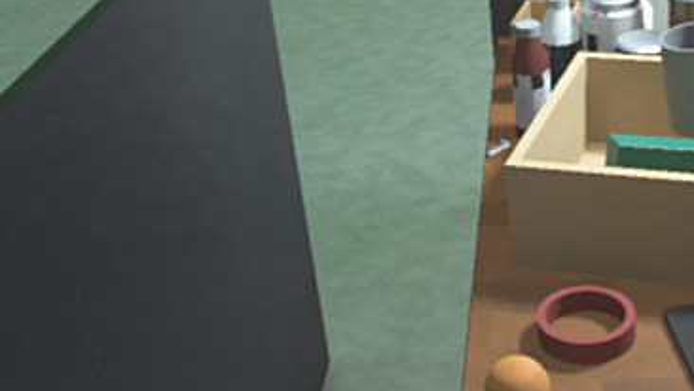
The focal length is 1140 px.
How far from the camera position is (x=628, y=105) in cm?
135.9

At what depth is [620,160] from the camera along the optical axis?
44.66 inches

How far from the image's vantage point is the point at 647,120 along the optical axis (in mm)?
1358

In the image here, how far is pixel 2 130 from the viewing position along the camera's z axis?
974 millimetres

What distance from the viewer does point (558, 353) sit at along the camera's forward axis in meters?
1.040

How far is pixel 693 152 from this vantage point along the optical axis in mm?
1133
